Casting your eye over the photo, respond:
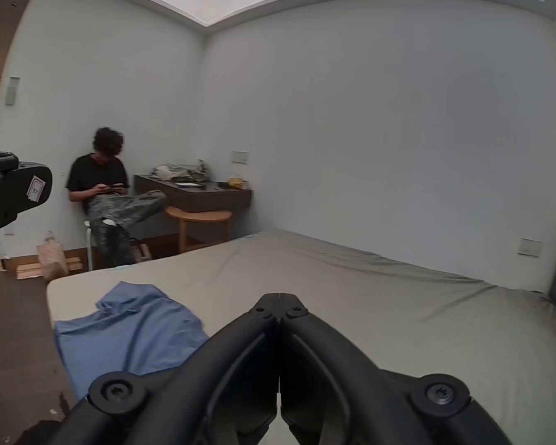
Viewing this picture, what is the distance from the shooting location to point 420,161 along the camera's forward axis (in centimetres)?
116.4

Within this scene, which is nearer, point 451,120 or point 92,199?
point 451,120

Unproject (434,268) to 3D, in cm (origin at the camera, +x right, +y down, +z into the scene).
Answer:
(93.3, 29.8, 119.2)

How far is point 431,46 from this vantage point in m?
0.96

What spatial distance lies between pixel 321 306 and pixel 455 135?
117.0 centimetres

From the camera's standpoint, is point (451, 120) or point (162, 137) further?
point (162, 137)

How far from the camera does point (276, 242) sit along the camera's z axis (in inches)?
56.95

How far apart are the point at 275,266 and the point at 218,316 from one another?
0.46 meters

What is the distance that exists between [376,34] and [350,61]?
0.935 ft

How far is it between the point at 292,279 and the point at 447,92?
1.35m

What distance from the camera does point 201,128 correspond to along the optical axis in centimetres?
212.7

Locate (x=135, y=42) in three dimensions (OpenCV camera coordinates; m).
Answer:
(-1.301, -1.558, 1.403)

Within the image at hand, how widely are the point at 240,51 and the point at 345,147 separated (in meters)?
1.38

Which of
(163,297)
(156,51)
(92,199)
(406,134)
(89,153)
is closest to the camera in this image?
(163,297)

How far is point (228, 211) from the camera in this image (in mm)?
1690

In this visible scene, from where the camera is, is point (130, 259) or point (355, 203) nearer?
point (130, 259)

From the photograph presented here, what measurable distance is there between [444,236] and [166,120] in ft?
8.04

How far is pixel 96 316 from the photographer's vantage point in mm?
527

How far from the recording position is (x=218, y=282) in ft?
2.94

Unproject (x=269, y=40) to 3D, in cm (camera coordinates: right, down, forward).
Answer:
(-7.5, -151.7, 157.4)

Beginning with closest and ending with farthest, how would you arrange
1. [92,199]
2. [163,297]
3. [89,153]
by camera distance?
[163,297] < [92,199] < [89,153]

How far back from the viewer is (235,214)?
6.606 ft

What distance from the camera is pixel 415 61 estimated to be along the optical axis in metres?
1.04
